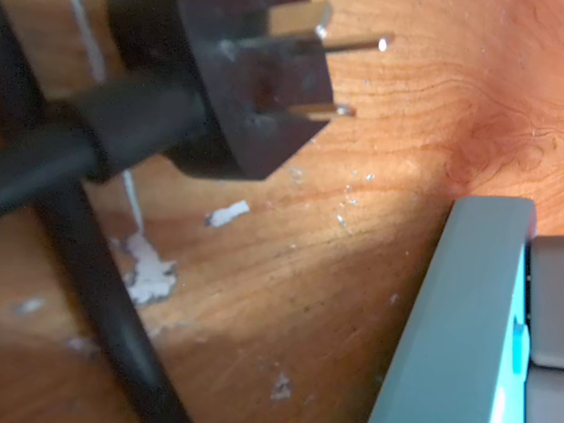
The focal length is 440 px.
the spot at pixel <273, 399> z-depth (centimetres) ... 10.4
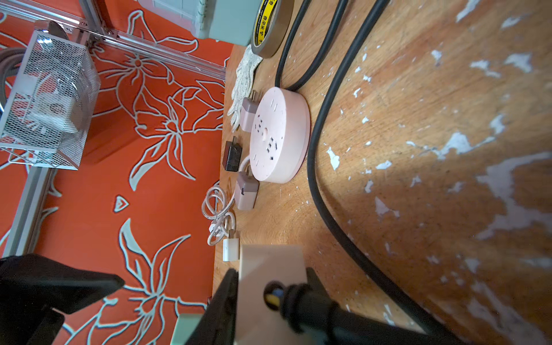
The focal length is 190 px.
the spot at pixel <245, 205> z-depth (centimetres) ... 30.5
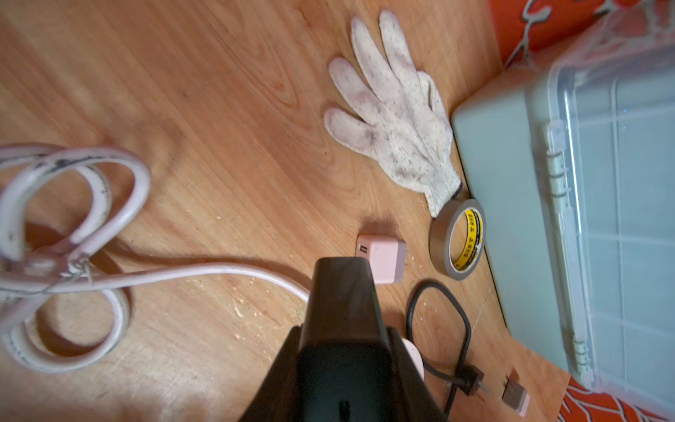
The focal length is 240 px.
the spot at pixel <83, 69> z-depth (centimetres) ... 13.0
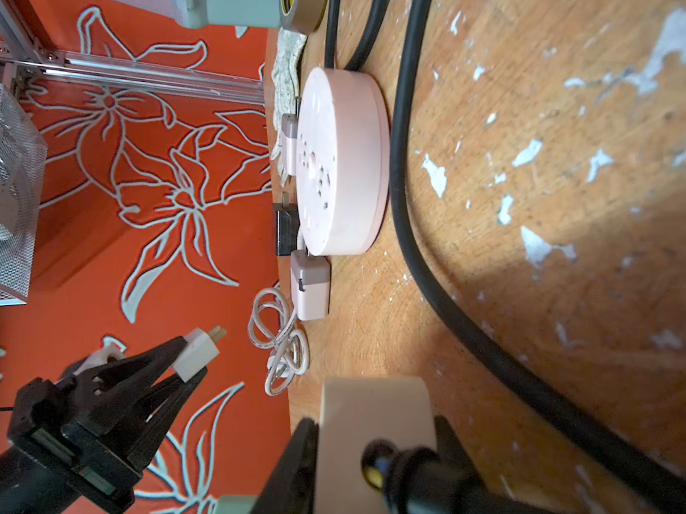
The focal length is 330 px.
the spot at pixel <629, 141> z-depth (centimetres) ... 6.1
